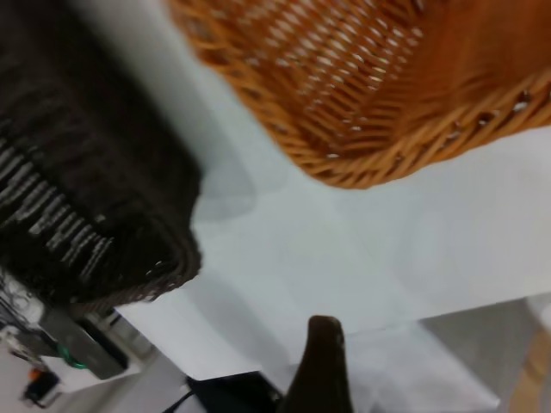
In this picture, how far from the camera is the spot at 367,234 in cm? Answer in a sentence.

The camera is separated from the spot at 367,234 by 38.7 cm.

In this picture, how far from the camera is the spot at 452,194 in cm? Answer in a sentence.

The camera is separated from the spot at 452,194 by 32.0 cm.

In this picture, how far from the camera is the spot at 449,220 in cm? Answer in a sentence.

The camera is separated from the spot at 449,220 by 33.5 cm.

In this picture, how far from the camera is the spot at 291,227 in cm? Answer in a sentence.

The camera is separated from the spot at 291,227 by 43.4 cm.

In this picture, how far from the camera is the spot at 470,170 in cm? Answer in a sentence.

The camera is separated from the spot at 470,170 by 30.3 cm.

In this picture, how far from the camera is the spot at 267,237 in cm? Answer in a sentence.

The camera is separated from the spot at 267,237 by 46.4 cm.

